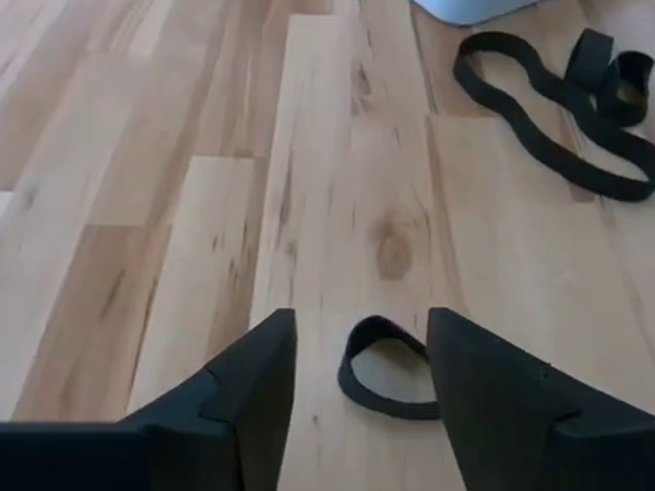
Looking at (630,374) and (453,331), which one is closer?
(453,331)

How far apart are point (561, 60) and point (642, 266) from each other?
0.535 feet

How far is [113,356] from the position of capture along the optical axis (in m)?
0.19

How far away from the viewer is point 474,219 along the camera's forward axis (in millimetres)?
238

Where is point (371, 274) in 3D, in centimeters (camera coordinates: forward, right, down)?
(21.8, 2.1, 1.4)

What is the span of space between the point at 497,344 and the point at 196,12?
335 mm

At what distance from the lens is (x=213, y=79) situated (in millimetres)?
292

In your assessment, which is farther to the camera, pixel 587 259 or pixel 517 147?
pixel 517 147

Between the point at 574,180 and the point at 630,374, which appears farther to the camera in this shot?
the point at 574,180

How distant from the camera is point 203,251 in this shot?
22.2cm

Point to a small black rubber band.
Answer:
[386,370]

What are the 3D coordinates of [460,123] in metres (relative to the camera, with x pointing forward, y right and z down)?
(0.277, 0.079, -0.073)

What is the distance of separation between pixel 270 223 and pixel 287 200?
0.02 meters

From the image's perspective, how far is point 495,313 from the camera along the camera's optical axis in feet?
0.69

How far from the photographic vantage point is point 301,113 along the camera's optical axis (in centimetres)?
27.7

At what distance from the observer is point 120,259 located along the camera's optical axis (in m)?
0.22

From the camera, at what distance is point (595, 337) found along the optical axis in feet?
0.67

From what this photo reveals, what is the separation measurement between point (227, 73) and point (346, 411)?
0.726ft
